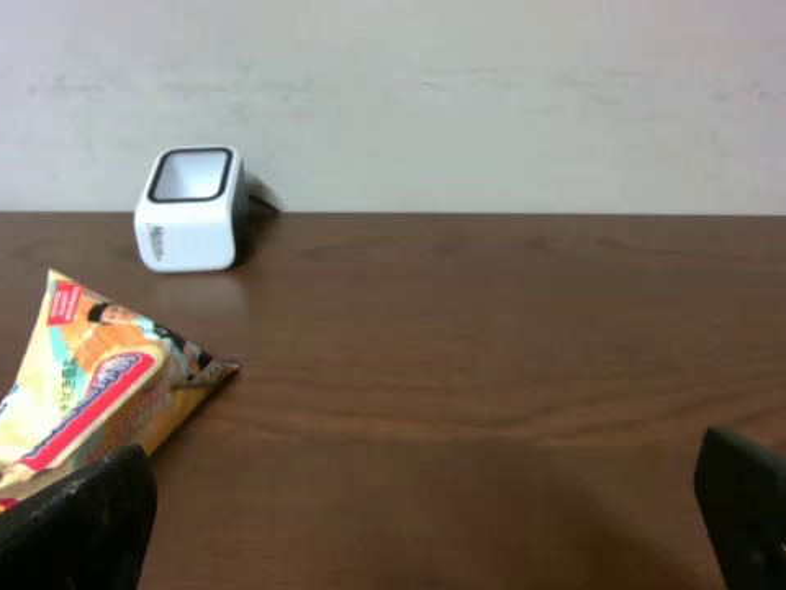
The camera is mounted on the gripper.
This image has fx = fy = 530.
The white barcode scanner sits 0.43 metres from the gripper's fingertips.
The distance from the camera to the snack packet is 0.29 metres.
Compared with the jaws, the snack packet is off to the left.
